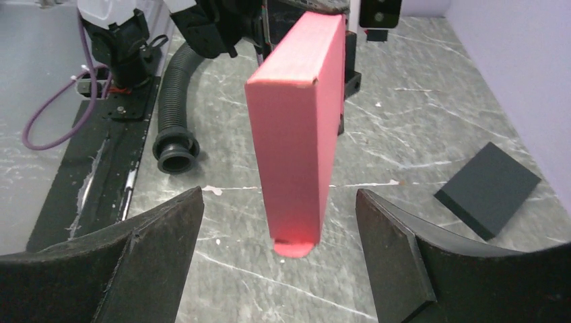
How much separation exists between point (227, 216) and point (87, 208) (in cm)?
20.5

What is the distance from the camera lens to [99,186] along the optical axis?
44.4 cm

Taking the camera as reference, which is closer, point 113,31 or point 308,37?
point 308,37

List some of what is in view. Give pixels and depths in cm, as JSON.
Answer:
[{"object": "paper box", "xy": [297, 134], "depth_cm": 10.3}, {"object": "black box", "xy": [487, 189], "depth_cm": 46.7}]

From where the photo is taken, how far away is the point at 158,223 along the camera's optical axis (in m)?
0.10

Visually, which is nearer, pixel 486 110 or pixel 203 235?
pixel 203 235

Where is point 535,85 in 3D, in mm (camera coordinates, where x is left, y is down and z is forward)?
(-459, -141, 542)

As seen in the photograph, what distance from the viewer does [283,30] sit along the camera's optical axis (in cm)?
23.6

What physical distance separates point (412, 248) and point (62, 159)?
551 millimetres

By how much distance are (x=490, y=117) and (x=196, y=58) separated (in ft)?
2.01

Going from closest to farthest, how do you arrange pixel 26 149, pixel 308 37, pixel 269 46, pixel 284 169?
pixel 284 169 < pixel 308 37 < pixel 269 46 < pixel 26 149

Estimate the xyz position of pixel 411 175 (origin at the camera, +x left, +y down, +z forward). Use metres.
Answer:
(-0.207, 0.026, 0.501)

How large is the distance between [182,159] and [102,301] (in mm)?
408

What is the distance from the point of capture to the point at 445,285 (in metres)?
0.07

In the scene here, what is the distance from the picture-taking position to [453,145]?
1.785ft

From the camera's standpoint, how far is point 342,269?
1.334 feet

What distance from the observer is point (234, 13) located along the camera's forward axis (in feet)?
1.07

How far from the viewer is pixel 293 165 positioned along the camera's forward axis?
11.0cm
